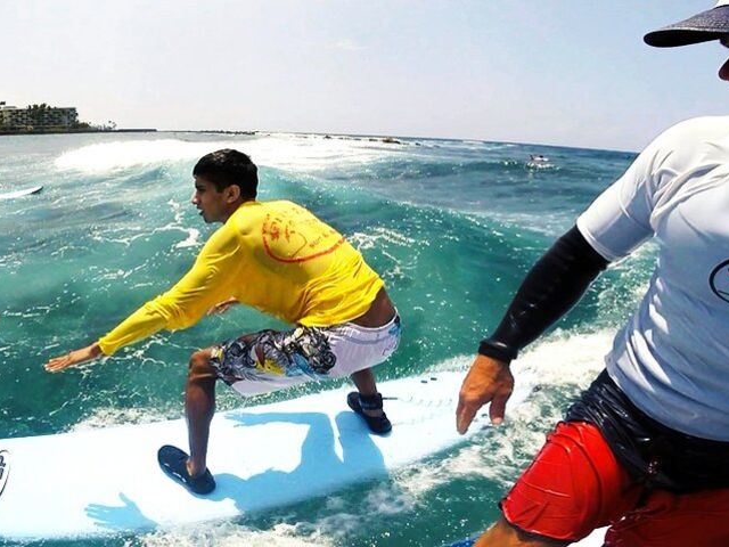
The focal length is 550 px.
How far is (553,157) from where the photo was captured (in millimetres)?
57436

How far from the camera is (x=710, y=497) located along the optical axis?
1.48 m

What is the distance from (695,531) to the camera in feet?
4.91

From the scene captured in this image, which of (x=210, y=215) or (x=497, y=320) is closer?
(x=210, y=215)

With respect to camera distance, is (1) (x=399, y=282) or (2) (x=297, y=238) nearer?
(2) (x=297, y=238)

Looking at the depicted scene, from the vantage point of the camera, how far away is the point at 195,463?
3.11 metres

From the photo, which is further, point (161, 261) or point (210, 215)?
point (161, 261)

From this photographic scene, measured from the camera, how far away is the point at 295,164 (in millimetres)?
21505

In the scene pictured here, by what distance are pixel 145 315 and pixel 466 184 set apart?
17.9 metres

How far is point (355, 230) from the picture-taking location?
30.1 ft

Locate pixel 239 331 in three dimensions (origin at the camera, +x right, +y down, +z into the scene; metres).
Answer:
(-1.36, 0.63, 5.93)

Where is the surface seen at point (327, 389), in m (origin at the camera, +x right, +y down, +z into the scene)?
(-0.32, 1.01, 4.78)

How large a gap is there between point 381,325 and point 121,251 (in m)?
6.41

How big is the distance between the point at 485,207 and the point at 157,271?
8.94 m

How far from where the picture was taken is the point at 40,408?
4.39 m

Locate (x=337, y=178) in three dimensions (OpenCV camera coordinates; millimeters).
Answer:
(-903, -3195, 18359)

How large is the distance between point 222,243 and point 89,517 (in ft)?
5.74

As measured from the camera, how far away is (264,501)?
3.16m

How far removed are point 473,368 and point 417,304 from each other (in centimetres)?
483

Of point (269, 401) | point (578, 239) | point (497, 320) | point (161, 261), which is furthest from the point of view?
point (161, 261)

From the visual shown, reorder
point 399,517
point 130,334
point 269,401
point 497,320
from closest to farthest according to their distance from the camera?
point 130,334, point 399,517, point 269,401, point 497,320

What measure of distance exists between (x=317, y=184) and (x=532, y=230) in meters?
5.47

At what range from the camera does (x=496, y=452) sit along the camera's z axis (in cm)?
370
